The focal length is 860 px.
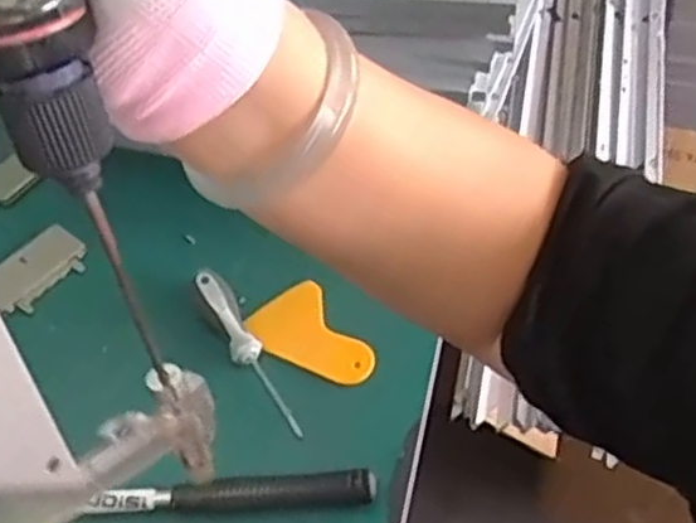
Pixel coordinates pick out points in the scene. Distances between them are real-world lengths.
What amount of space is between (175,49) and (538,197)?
17.7 cm

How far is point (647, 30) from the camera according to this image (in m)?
1.081

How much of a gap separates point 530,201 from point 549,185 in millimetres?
15

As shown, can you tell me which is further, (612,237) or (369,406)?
(369,406)

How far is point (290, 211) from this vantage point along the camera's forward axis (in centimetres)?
31.9

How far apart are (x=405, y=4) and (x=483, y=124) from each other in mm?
194

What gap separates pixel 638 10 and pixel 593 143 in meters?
0.219

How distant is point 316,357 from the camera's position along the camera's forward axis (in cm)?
63.6

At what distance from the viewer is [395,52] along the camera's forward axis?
1.876 ft

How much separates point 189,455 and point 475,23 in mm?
351

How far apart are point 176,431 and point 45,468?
57mm

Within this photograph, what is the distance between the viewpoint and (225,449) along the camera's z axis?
0.631 meters

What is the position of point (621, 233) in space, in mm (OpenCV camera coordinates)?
(111, -11, 345)

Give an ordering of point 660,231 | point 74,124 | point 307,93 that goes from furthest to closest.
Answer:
point 660,231, point 307,93, point 74,124

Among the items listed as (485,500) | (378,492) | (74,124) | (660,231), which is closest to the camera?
(74,124)

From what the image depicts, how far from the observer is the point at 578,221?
0.354 metres

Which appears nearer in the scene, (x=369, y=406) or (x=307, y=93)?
(x=307, y=93)

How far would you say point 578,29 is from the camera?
1113 mm

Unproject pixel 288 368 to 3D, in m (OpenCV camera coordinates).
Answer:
(-0.044, 0.079, 0.639)

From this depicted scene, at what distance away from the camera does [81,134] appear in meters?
0.240

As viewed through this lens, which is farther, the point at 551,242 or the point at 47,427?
the point at 551,242

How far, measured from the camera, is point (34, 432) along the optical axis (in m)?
0.243

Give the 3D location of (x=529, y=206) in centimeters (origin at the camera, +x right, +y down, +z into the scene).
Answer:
(7.6, -2.3, 35.5)
